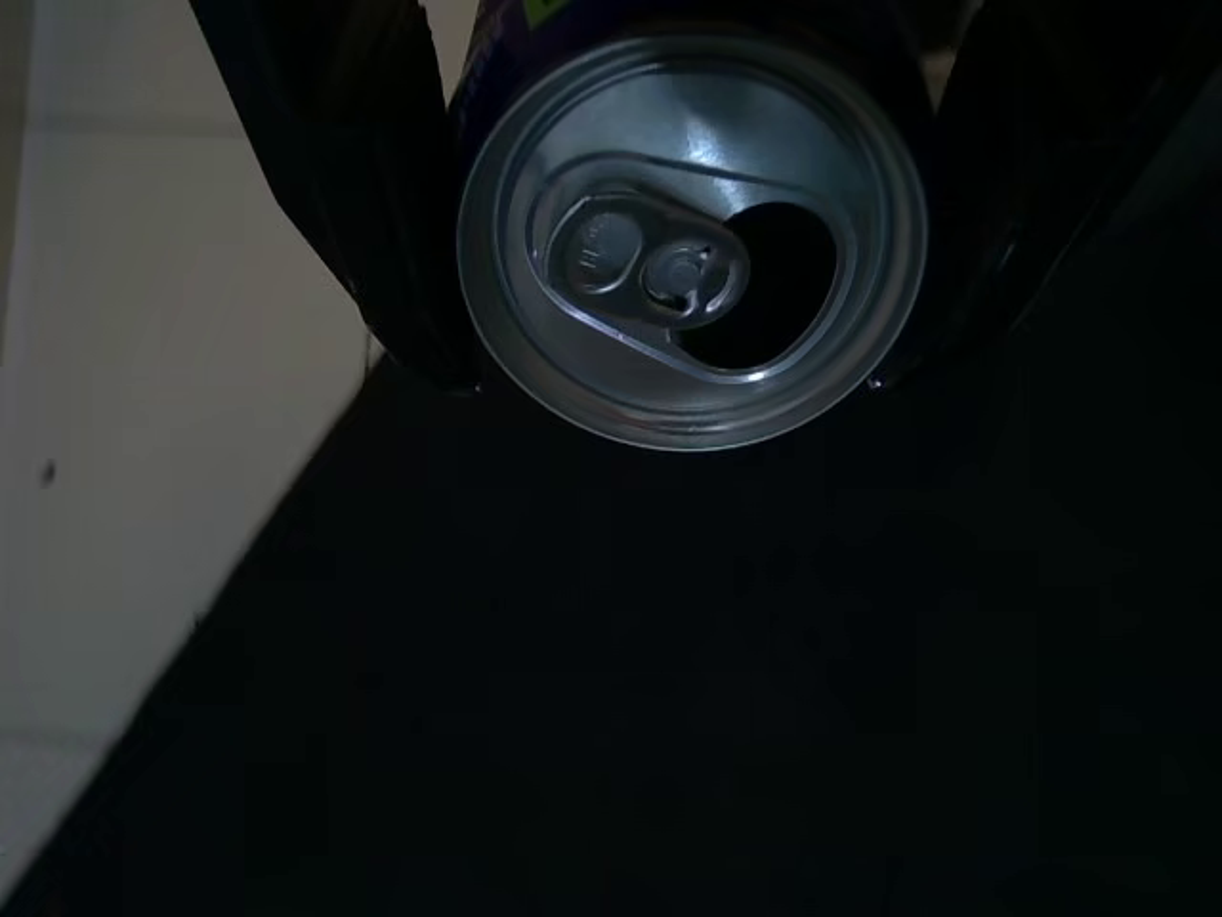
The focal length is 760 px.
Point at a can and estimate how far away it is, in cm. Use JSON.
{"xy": [694, 224], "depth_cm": 8.1}
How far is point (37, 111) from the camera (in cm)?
82.5
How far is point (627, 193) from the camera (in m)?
0.078
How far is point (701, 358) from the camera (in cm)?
9.2
